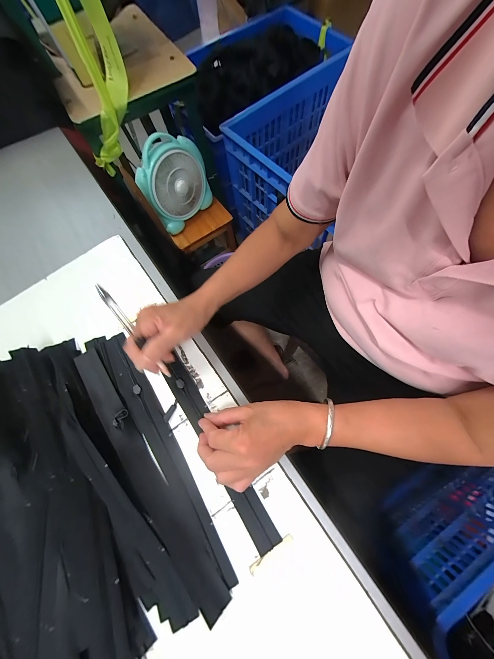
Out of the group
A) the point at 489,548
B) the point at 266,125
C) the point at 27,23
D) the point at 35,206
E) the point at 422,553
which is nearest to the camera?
the point at 489,548

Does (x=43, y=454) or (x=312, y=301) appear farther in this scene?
(x=312, y=301)

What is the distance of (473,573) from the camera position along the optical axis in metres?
0.369

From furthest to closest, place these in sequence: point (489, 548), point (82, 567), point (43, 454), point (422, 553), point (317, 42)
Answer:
1. point (317, 42)
2. point (422, 553)
3. point (489, 548)
4. point (43, 454)
5. point (82, 567)

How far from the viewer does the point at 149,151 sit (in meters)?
0.637

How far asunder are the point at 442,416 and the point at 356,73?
0.360 meters

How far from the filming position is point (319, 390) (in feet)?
3.340

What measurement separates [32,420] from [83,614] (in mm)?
209

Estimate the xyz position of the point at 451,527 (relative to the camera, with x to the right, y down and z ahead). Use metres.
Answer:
(0.412, 0.399, 0.466)

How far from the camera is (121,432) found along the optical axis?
31.0 cm

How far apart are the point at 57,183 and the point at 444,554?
1.084 metres

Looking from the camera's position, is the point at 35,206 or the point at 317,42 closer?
the point at 35,206

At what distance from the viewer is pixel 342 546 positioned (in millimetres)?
268

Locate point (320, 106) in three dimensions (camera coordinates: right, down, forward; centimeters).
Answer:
(28.1, -85.6, 89.0)

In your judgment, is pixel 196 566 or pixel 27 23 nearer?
pixel 196 566

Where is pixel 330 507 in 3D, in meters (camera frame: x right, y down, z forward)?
(0.235, 0.500, 0.650)

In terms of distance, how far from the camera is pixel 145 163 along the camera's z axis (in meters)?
0.650

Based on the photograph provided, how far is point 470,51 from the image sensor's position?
136 millimetres

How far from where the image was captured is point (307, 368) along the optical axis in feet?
3.462

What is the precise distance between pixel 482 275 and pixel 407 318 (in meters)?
0.104

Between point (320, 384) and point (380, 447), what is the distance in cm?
76.8

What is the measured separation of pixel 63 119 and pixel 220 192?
2.000 feet

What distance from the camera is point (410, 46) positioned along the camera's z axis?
0.500 ft
